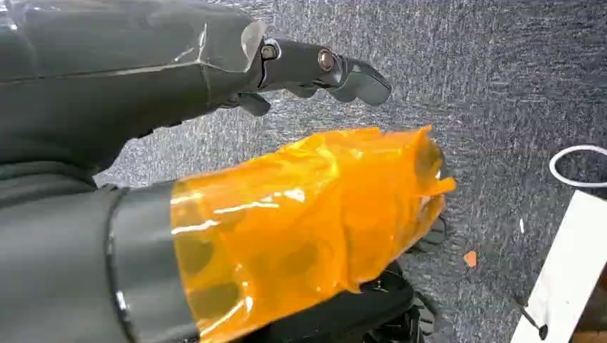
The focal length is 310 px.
Prompt: Which is the far one, pixel (361, 49) or pixel (569, 24)?
Response: Pixel (361, 49).

Prompt: Can you see whether pixel (321, 13) or pixel (446, 92) is farther from the camera?
Response: Pixel (321, 13).

Prompt: What depth does the camera see pixel (521, 107) at in meters?
Response: Around 0.521 meters.

Prompt: If I'm looking through this camera, how far away is pixel (526, 168) in meters?
Response: Around 0.520 meters.

